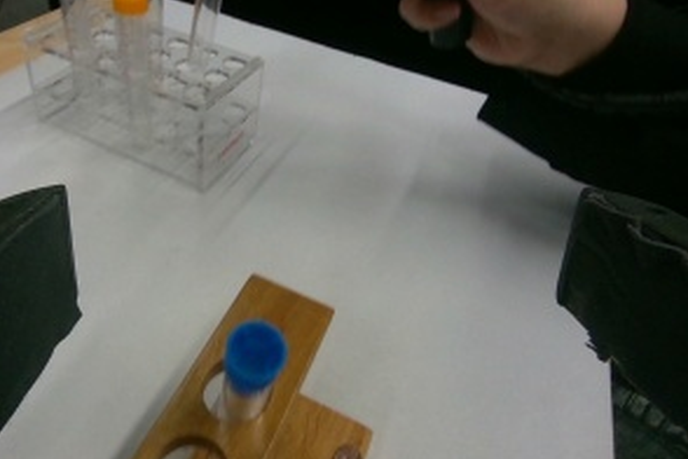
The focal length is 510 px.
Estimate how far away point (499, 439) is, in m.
0.25
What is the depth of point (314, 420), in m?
0.23
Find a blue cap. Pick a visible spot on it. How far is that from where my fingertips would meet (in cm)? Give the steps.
Where the fingertips would meet: pixel (312, 221), depth ≈ 11.4 cm
Blue cap: pixel (256, 343), depth ≈ 13.6 cm
Ahead = object depth - fingertip depth = 13.6 - 11.4 = 2.2 cm
Right of the fingertips ≈ -1.3 cm
Down from the fingertips ≈ 3.4 cm
Total distance = √(ahead² + right² + down²) = √(2.2² + (-1.3)² + 3.4²) = 4.3 cm
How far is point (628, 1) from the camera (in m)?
0.26
